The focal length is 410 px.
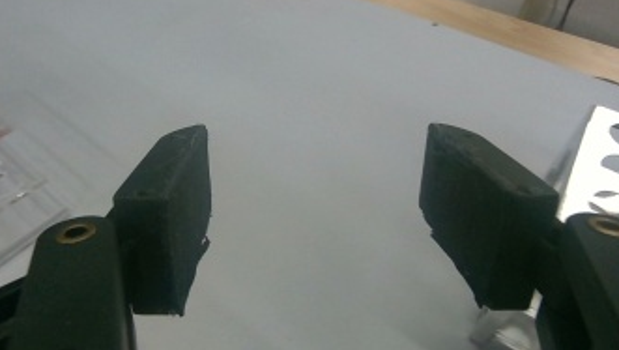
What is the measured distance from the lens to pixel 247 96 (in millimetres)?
300

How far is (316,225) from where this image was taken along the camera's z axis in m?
0.230

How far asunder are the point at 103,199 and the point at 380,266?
0.163 meters

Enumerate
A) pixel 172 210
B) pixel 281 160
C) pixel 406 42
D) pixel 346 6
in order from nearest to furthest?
pixel 172 210
pixel 281 160
pixel 406 42
pixel 346 6

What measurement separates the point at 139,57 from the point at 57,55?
0.232ft

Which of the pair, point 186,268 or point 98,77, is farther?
point 98,77

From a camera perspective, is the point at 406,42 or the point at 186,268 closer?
the point at 186,268

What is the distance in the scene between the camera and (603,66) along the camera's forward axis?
37.4cm

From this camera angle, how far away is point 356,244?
22.3 centimetres

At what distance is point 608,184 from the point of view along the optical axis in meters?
0.163

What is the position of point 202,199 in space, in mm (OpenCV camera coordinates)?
(-24, 6, 91)

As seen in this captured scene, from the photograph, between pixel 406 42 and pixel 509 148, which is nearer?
pixel 509 148

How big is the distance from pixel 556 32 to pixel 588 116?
0.275m

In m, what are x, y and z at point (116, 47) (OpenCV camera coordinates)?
(-0.166, -0.109, 0.335)

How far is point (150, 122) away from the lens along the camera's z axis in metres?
0.277

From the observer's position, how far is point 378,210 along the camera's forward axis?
0.782 feet

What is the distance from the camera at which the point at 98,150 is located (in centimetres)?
25.8

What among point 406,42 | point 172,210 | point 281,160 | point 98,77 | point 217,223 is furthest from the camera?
point 406,42

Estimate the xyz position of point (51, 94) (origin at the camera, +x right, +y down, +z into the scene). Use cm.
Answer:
(-19.5, -6.1, 29.2)

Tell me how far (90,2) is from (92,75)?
0.418ft

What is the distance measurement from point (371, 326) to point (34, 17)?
39.9cm

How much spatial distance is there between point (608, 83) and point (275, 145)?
26.8 centimetres

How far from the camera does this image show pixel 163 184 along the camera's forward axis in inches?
2.89
